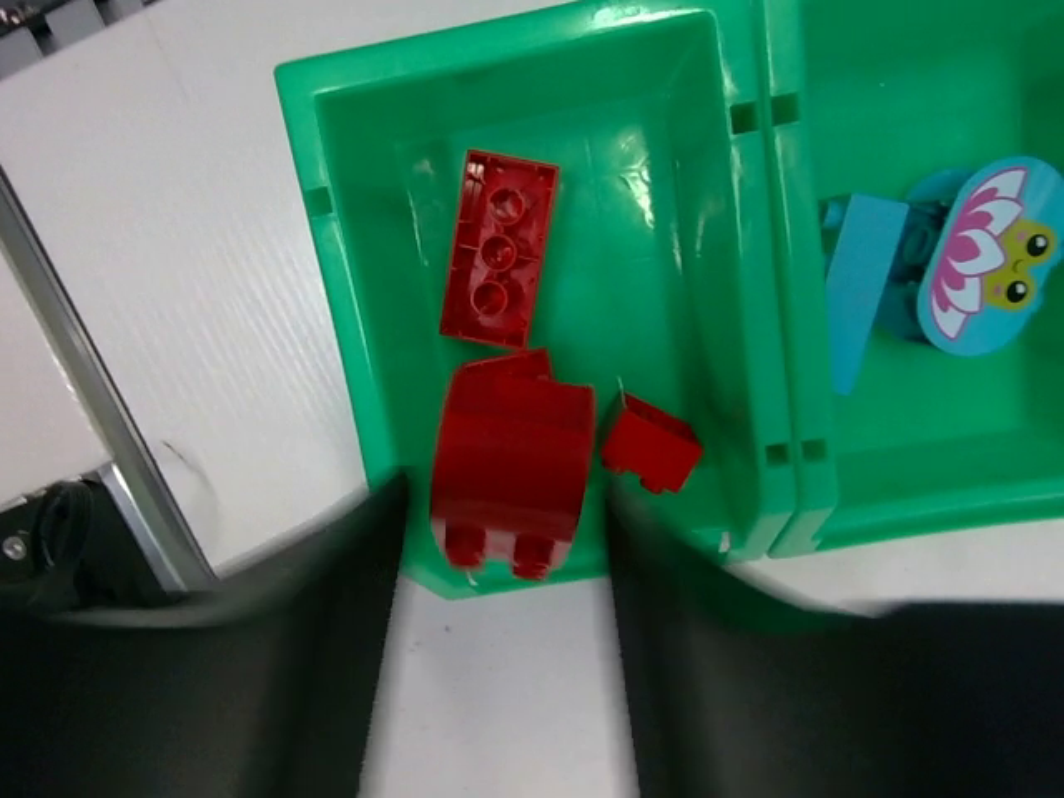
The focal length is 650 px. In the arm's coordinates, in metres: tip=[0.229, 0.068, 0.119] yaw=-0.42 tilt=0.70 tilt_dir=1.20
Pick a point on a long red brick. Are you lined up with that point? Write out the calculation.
Long red brick: pixel (497, 246)
Where the gripper would land, going straight down: (503, 480)
Error right in the picture ~ -0.010 m
Error up in the picture ~ 0.057 m
Picture right, in the arm's axes = (cos(yaw), sin(yaw)) = (cos(-0.42), sin(-0.42)) = (0.913, -0.408)
Picture up, in the arm's axes = (-sin(yaw), cos(yaw)) = (0.408, 0.913)
Move = error right * picture right + error up * picture up = -0.010 * (0.913, -0.408) + 0.057 * (0.408, 0.913) = (0.014, 0.056) m
Goal = tip + move = (0.229, 0.068) + (0.014, 0.056) = (0.243, 0.124) m
Distance to move = sqrt(0.014**2 + 0.056**2) = 0.058 m
Lined up (within 0.02 m)? 0.058 >= 0.02, so no
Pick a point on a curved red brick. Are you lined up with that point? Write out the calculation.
Curved red brick: pixel (512, 458)
Where the gripper would land, going straight down: (503, 480)
Error right in the picture ~ 0.002 m
Error up in the picture ~ 0.006 m
Picture right, in the arm's axes = (cos(yaw), sin(yaw)) = (cos(-0.42), sin(-0.42)) = (0.913, -0.408)
Picture up, in the arm's axes = (-sin(yaw), cos(yaw)) = (0.408, 0.913)
Move = error right * picture right + error up * picture up = 0.002 * (0.913, -0.408) + 0.006 * (0.408, 0.913) = (0.004, 0.005) m
Goal = tip + move = (0.229, 0.068) + (0.004, 0.005) = (0.233, 0.073) m
Distance to move = sqrt(0.004**2 + 0.005**2) = 0.006 m
Lined up (within 0.02 m)? 0.006 < 0.02, so yes
